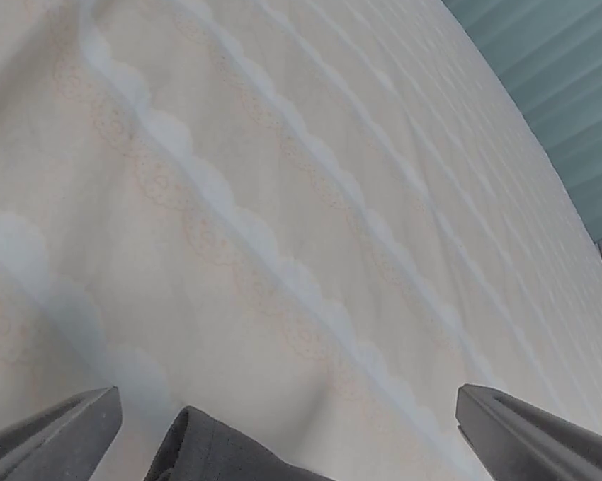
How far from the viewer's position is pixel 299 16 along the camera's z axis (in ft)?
0.848

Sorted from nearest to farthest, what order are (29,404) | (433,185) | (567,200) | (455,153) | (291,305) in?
(29,404) → (291,305) → (433,185) → (455,153) → (567,200)

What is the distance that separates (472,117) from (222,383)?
51.4 cm

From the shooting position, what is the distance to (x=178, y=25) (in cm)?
16.8

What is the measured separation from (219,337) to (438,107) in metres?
0.376

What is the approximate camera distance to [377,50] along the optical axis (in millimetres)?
338

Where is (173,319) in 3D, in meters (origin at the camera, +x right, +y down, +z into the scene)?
(-0.043, 0.027, 0.120)

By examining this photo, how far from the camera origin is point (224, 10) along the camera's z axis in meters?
0.199

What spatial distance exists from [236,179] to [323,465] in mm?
127

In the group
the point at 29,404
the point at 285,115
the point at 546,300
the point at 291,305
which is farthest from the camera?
the point at 546,300

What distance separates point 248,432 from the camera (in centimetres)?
12.3

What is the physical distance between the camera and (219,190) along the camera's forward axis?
0.497 ft

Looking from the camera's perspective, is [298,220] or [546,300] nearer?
[298,220]

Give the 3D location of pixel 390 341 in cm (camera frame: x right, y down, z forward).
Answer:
(4.7, 5.4, 19.0)

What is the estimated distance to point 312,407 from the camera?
5.66 inches

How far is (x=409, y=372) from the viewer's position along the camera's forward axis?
7.53 inches

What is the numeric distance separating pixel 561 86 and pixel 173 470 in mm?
1584

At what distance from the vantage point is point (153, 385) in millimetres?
108

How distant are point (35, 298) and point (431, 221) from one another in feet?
0.821

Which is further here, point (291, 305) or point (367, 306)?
point (367, 306)

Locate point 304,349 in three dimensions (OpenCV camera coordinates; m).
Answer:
(0.002, 0.046, 0.151)

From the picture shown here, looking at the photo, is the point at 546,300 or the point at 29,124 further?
the point at 546,300

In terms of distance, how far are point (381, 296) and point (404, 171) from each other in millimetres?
113
